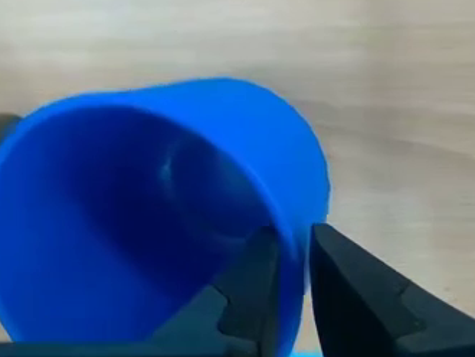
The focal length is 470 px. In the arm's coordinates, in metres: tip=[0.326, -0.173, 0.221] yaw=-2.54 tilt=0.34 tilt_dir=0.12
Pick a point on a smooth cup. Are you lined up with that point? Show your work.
Smooth cup: at (138, 177)
Going straight down, the gripper lands at: (342, 171)
Offset right in the image ≈ -0.066 m
Offset up in the image ≈ 0.001 m
Image right, in the arm's axes = (cos(yaw), sin(yaw)) = (cos(-2.54), sin(-2.54)) = (-0.824, -0.566)
Image up, in the arm's axes = (-sin(yaw), cos(yaw)) = (0.566, -0.824)
Move = offset right × image right + offset up × image up = -0.066 × (-0.824, -0.566) + 0.001 × (0.566, -0.824) = (0.055, 0.037) m
Target = tip + move = (0.326, -0.173) + (0.055, 0.037) = (0.381, -0.136) m
Distance to move = √(0.055² + 0.037²) = 0.066 m
Lined up (within 0.02 m)? 0.066 ≥ 0.02, so no
